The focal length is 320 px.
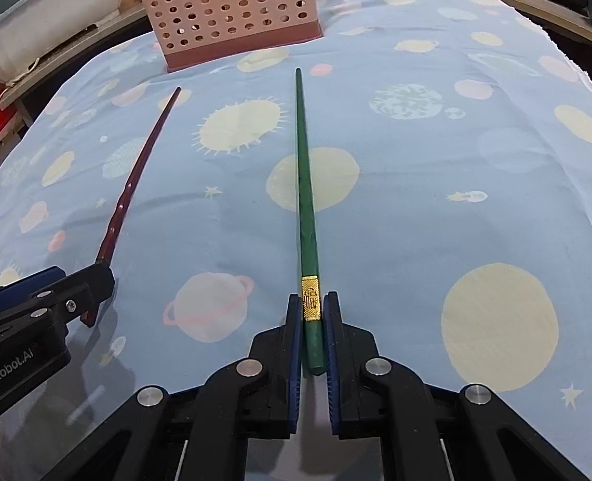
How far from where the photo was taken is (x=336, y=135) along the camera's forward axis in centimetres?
19.1

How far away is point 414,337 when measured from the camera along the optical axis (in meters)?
0.111

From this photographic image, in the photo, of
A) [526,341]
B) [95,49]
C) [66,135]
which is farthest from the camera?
[95,49]

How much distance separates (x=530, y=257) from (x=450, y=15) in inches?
13.02

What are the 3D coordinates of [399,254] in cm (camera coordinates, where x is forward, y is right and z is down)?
(13.4, 4.4, 0.6)

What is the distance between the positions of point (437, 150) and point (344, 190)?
0.061m

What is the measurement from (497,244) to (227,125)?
0.193 metres

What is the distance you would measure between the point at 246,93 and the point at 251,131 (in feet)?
0.196

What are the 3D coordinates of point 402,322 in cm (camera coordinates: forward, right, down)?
(11.6, 4.0, 3.2)

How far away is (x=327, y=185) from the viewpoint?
0.168m

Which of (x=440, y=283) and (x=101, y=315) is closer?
(x=440, y=283)

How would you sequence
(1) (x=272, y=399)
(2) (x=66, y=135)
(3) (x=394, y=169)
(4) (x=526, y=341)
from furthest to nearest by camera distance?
(2) (x=66, y=135) > (3) (x=394, y=169) > (4) (x=526, y=341) > (1) (x=272, y=399)

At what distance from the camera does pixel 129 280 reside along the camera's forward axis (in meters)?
0.156

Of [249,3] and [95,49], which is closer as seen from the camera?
[249,3]

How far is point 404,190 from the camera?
154mm

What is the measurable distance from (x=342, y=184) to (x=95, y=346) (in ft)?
0.508

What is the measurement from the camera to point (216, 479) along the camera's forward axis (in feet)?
0.144

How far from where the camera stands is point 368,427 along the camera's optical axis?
0.211 feet

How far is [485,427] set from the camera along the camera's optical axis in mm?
51

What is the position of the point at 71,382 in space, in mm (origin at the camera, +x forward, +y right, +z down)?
(124, -116, 74)

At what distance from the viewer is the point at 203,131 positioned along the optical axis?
0.738 ft

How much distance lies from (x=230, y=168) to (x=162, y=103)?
15.0 cm

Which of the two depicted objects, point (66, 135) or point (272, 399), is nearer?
point (272, 399)
